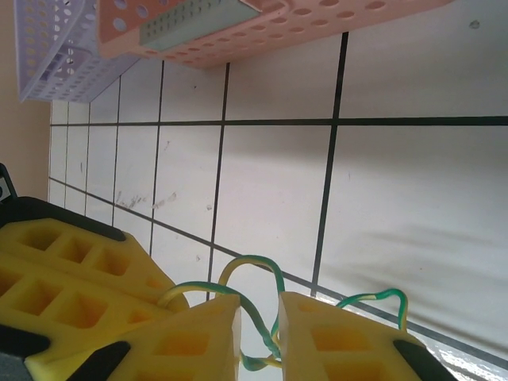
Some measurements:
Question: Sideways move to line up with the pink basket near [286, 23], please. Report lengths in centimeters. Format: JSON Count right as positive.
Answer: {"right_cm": 1.5}

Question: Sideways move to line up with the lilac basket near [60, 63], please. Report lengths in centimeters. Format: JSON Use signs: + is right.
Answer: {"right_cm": -19.7}

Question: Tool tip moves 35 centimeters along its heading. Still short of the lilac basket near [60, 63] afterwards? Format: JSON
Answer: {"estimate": false}

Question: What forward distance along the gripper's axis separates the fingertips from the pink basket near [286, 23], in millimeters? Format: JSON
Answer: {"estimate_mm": 116}

